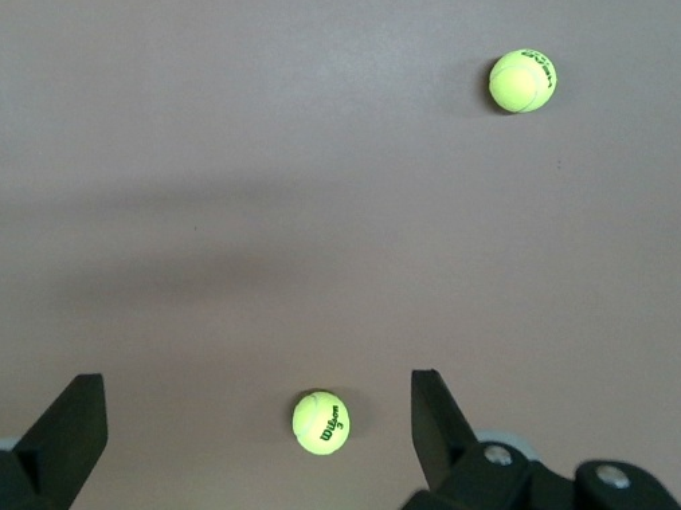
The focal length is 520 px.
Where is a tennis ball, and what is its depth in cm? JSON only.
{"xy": [321, 422], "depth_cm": 59.3}
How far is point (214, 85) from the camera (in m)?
0.588
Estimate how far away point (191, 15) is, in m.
0.576
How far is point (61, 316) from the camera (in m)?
0.633
